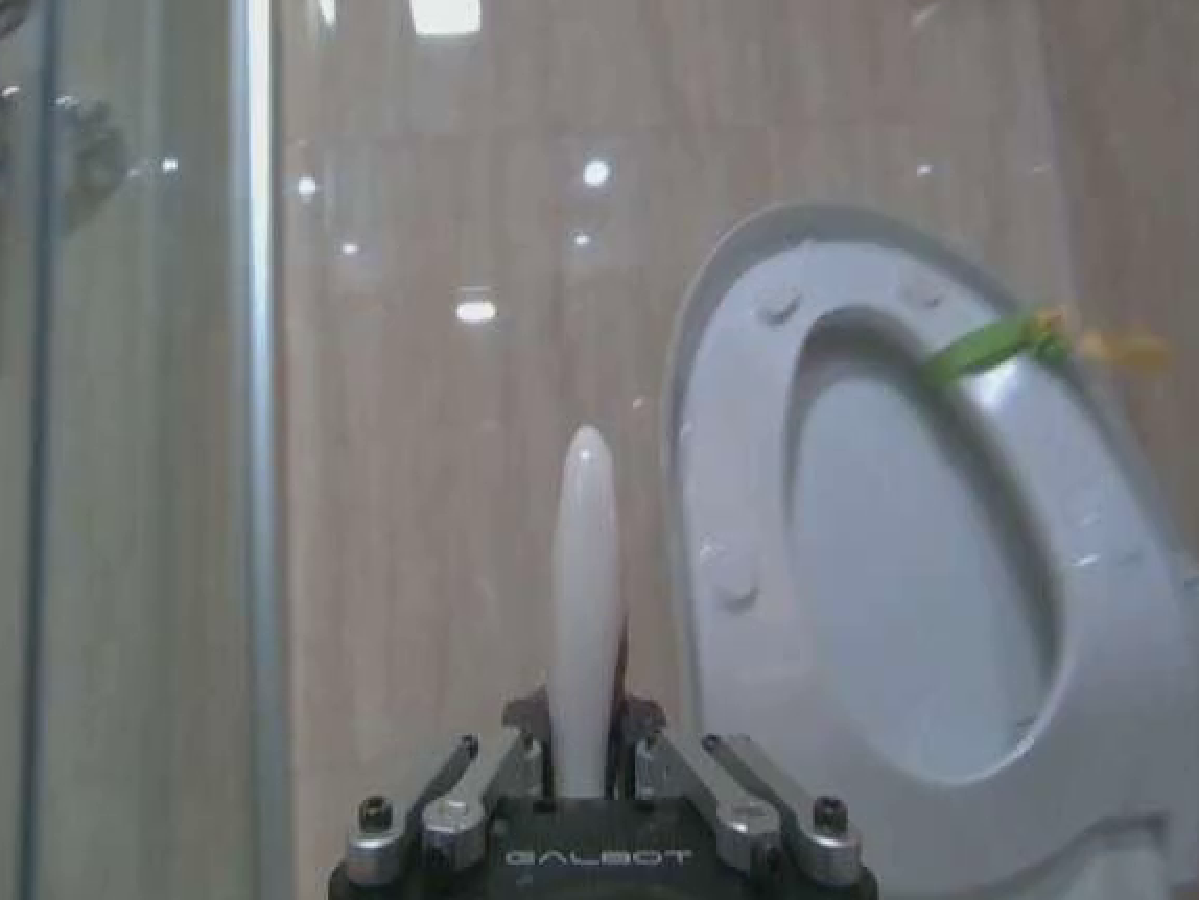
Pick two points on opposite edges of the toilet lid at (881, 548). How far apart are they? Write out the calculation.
Physical size ≈ 36.7 cm
Endpoints: (673, 566), (1160, 524)
Apparent size = √((1160 - 673)² + (566 - 524)²) = 489 px
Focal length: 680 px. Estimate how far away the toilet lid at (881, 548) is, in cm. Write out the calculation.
Depth = focal length · physical size / apparent size = 680 · 36.7 / 489 = 51.0 cm
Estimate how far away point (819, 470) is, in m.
0.591
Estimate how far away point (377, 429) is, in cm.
81.2
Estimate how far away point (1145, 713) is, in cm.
46.4
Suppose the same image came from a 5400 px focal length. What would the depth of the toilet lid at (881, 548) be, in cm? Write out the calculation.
Depth = focal length · physical size / apparent size = 5400 · 36.7 / 489 = 405.3 cm
